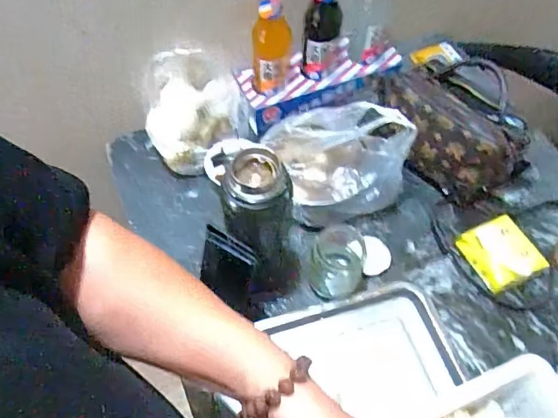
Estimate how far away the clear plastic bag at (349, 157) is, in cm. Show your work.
Endpoints: (261, 139), (416, 138)
Real size ≈ 23.4 cm
Apparent size = √((416 − 261)² + (139 − 138)²) = 155 px
Focal length ≈ 480 px
Distance from the camera = focal length × real size ÷ apparent size = 480 × 23.4 ÷ 155 = 72.5 cm
